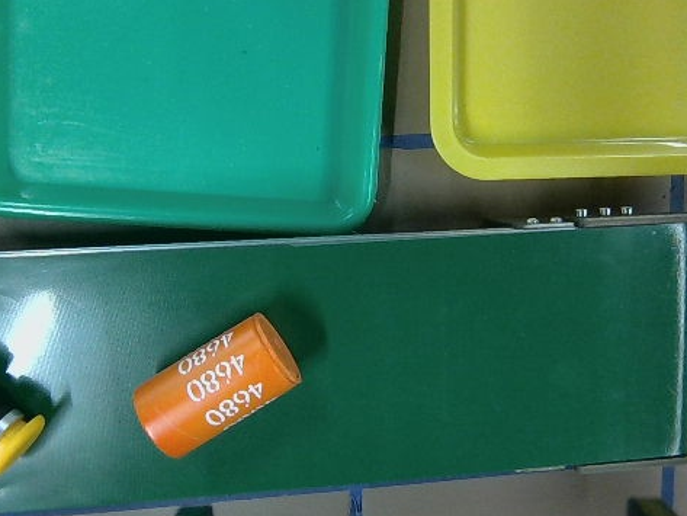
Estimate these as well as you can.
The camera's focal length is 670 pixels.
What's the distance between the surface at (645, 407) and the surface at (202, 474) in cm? 28
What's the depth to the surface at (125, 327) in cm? 39
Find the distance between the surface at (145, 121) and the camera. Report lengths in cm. 44
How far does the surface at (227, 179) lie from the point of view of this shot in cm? 45
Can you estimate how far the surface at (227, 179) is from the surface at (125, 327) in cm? 12
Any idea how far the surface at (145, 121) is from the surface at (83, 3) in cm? 8
